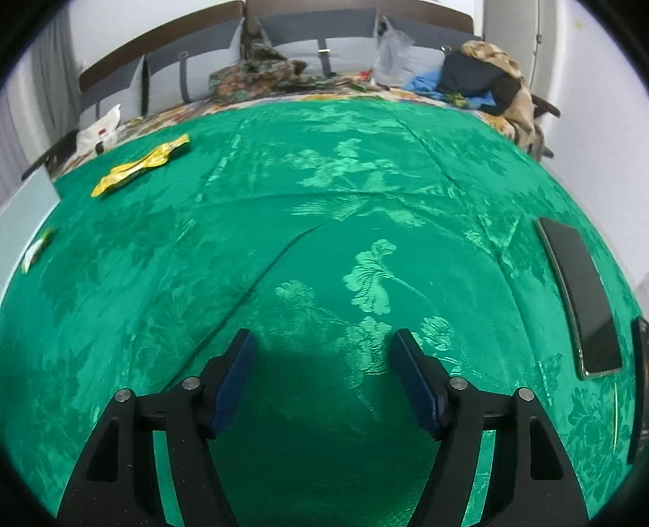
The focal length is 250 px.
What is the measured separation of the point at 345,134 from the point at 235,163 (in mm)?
145

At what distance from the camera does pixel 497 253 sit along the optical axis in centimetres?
15.8

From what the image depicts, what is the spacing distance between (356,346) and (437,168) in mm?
218

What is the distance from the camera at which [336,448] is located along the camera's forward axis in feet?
0.300

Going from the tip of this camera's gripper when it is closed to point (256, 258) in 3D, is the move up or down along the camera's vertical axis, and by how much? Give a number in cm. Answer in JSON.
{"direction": "up", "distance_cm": 4.3}

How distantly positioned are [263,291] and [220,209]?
0.099 meters

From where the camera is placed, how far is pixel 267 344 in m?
0.125

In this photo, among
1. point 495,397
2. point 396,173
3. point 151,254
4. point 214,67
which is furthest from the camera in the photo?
point 214,67

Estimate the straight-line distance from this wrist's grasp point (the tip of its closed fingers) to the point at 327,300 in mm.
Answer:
22

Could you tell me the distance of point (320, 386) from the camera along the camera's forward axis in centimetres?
11.1

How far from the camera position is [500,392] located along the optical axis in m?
0.098

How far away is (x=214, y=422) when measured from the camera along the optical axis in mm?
61

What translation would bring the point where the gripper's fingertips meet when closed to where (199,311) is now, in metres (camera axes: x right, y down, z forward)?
(-0.075, -0.011, 0.009)

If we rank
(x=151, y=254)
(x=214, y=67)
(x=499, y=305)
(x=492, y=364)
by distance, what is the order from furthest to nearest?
(x=214, y=67) → (x=151, y=254) → (x=499, y=305) → (x=492, y=364)

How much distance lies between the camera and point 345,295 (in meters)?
0.143

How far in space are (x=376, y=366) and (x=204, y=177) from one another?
24.8cm

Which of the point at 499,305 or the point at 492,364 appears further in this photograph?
the point at 499,305

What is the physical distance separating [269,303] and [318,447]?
83 millimetres

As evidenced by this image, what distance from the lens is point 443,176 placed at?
225 millimetres

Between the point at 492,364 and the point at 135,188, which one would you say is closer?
the point at 492,364

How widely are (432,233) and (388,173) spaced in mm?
88

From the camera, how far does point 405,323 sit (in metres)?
0.130

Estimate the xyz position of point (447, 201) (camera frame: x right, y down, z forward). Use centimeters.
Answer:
(11.2, -5.9, 19.7)

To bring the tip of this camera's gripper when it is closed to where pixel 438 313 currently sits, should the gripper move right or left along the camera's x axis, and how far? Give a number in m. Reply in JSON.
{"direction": "right", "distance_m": 0.067}

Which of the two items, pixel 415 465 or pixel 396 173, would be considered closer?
pixel 415 465

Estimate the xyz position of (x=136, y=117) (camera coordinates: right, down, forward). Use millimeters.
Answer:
(-996, -817, 890)

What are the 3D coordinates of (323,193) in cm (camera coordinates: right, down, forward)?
(0.2, -6.4, 20.6)
